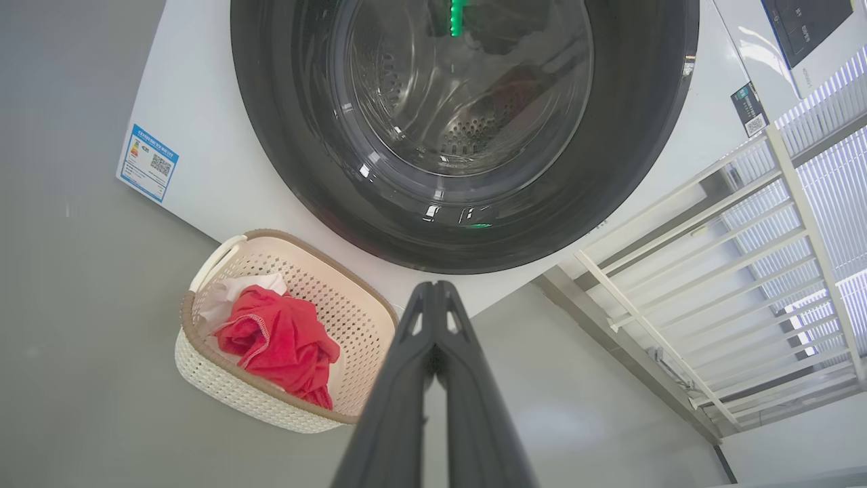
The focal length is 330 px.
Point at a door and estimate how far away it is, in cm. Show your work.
Position in the image: (284, 169)
Edge pixels: (257, 137), (668, 137)
Apparent size = 668 − 257 = 411 px
True size ≈ 47.6 cm
Distance from the camera = focal length × true size / apparent size = 330 × 47.6 / 411 = 38.2 cm
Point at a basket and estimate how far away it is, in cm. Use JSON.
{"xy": [224, 396], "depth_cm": 40.5}
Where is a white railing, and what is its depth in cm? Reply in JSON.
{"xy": [766, 251], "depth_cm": 142.2}
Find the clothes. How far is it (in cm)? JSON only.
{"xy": [280, 342], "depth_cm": 38.0}
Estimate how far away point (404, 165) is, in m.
0.47
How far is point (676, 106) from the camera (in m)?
0.33
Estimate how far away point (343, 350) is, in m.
0.57
